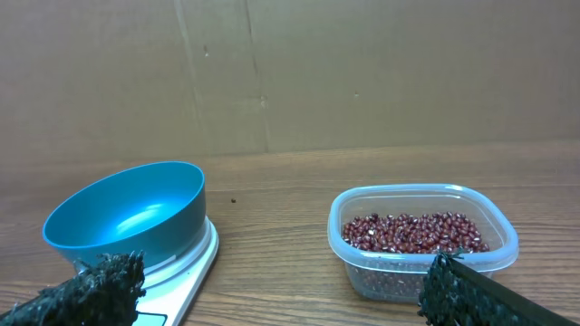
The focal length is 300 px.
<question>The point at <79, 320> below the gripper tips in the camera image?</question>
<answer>Yes.</answer>
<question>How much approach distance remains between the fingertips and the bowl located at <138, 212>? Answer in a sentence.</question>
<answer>In the gripper's forward direction, the gap from the tips to the bowl located at <138, 212> measures 26.0 cm.</answer>
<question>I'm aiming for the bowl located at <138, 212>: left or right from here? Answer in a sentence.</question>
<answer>Aligning the TCP with the bowl located at <138, 212> requires a shift to the left.</answer>
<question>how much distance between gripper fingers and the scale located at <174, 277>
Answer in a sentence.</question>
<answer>The scale located at <174, 277> lies roughly 26.3 cm from the fingertips.</answer>
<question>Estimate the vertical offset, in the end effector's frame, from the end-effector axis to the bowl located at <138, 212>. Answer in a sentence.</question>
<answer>The up/down move of the end effector in its own frame that lines it up with the bowl located at <138, 212> is 15.7 cm down.</answer>
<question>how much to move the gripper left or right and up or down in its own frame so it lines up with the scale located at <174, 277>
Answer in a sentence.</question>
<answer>Aligning the claw with the scale located at <174, 277> in the gripper frame takes 12.2 cm to the left and 17.1 cm down.</answer>
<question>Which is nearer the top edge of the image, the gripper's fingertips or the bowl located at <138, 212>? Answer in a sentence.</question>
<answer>The bowl located at <138, 212> is nearer the top of the image than the gripper's fingertips.</answer>
